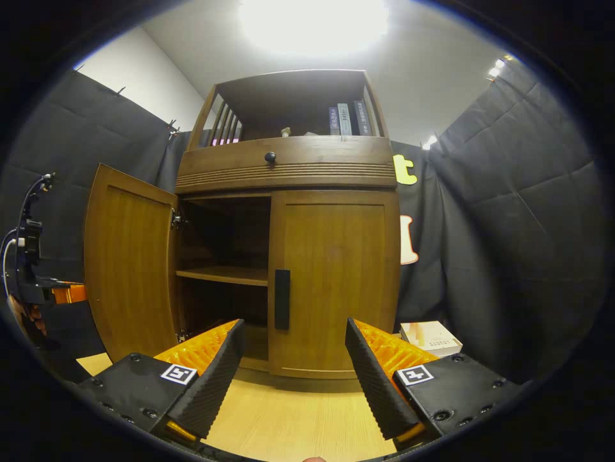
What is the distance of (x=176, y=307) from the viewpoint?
0.41 m

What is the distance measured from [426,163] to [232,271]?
4.534ft

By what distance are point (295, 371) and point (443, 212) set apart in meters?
1.15

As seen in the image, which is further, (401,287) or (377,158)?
(401,287)

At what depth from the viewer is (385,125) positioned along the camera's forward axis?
1.482 feet

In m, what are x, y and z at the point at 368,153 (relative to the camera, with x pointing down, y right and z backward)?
(-0.197, 0.137, -0.417)

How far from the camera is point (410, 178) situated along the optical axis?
1.15 meters

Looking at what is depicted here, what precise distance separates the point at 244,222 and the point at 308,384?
0.68 meters

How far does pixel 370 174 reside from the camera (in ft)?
1.34

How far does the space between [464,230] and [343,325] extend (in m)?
0.88

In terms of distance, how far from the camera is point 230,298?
748mm

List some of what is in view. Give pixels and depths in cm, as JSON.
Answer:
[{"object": "bare shelf", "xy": [226, 274], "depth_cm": 46.7}, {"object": "shoe cabinet", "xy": [287, 173], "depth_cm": 42.7}, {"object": "small box", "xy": [431, 337], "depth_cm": 49.0}]

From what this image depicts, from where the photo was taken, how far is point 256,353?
0.47 m

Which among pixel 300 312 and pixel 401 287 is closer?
pixel 300 312

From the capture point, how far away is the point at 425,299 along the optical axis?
3.108 feet

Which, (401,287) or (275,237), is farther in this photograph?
(401,287)

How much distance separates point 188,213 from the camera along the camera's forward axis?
486 millimetres

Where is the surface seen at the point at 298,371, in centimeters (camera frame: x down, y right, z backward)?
(38.2, -1.6, -38.5)
